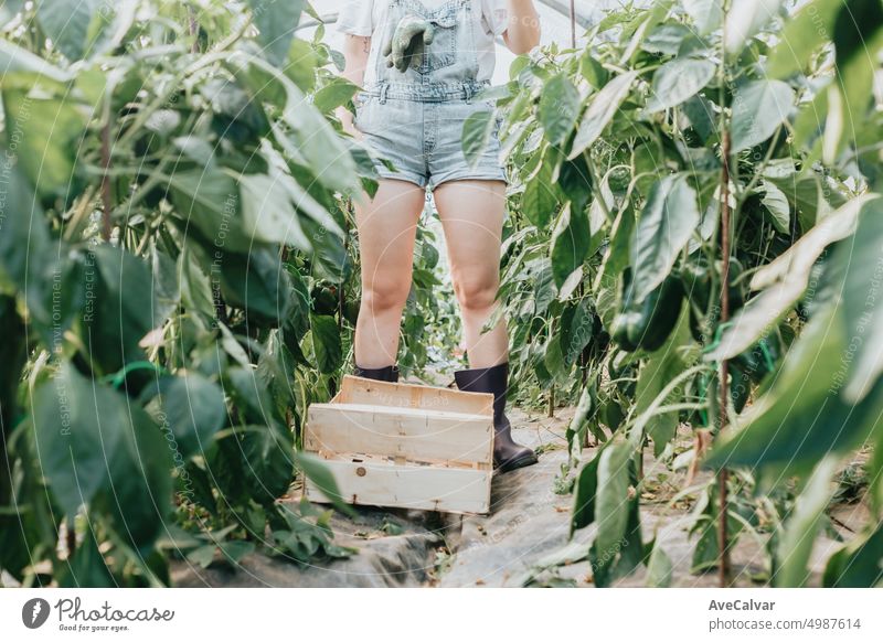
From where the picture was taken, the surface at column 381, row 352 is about two hundred ninety-seven centimetres away.
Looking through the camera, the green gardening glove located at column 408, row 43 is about two hundred sixty-three centimetres away.
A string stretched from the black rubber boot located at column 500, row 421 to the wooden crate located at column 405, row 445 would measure fifty centimetres.
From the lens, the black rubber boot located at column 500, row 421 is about three hundred seven centimetres away.
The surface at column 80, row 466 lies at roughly one hundred sixty-six centimetres from the camera.
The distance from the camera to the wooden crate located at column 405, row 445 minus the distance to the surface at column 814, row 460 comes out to one hundred seven centimetres.
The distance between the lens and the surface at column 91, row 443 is one hundred sixty-five centimetres.
